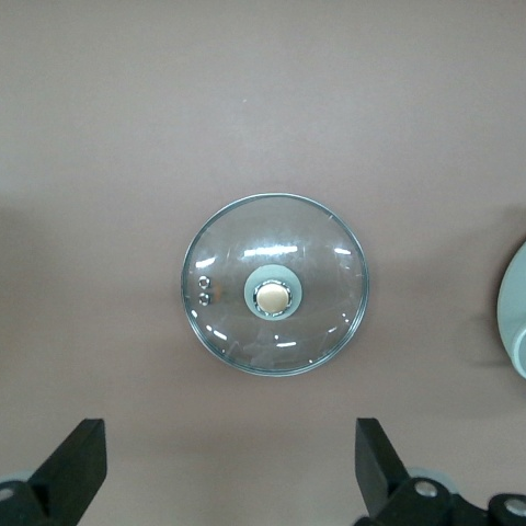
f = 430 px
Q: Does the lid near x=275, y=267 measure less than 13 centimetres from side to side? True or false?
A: false
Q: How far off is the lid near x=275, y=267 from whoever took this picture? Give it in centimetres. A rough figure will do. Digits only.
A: 53
